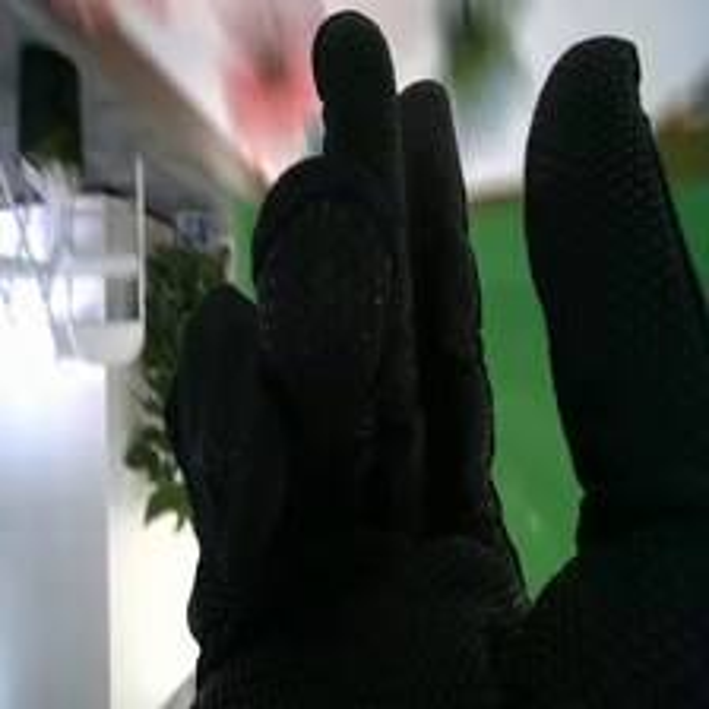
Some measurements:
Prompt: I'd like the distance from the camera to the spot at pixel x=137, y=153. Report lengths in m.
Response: 1.909

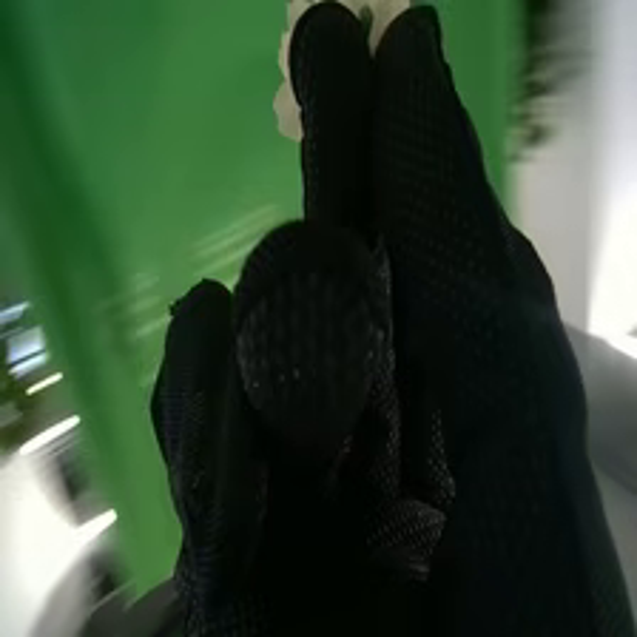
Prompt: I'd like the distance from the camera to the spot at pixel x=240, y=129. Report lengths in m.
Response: 1.137

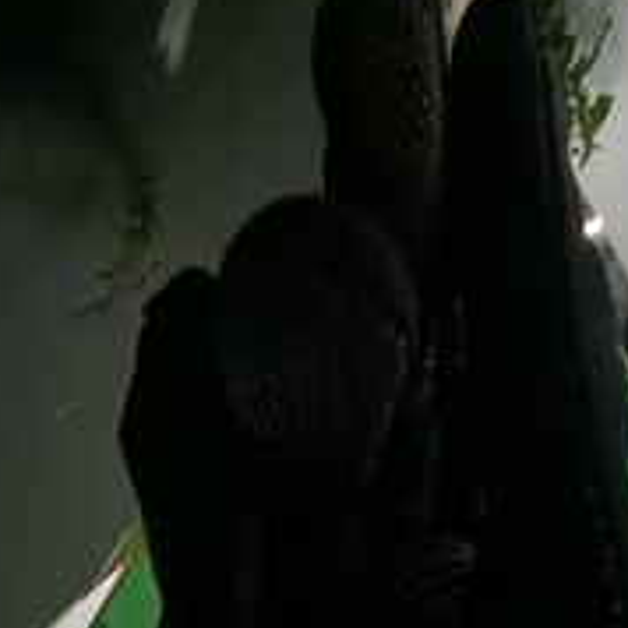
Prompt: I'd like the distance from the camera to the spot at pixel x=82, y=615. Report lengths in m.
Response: 0.343

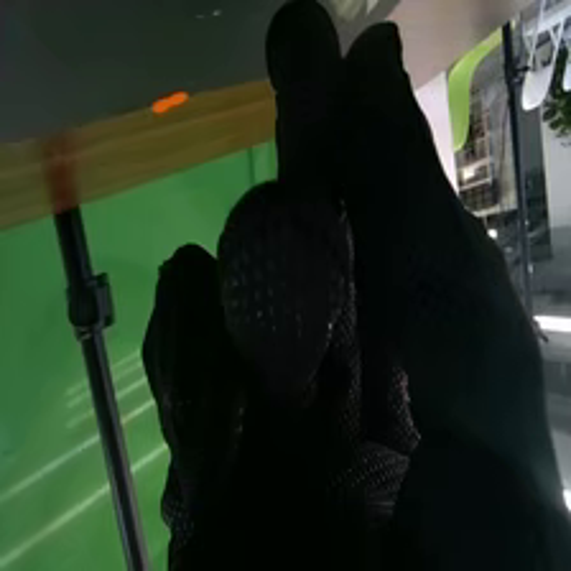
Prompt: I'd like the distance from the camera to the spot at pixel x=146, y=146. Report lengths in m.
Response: 0.227

